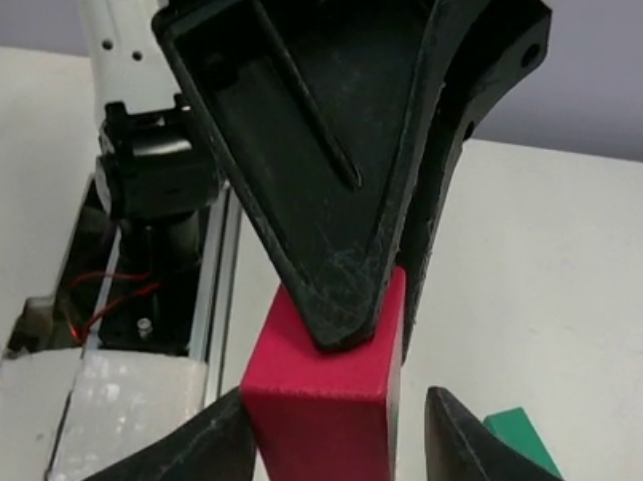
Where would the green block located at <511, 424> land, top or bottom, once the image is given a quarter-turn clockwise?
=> Bottom.
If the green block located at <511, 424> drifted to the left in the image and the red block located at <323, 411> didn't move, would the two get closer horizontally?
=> Yes.
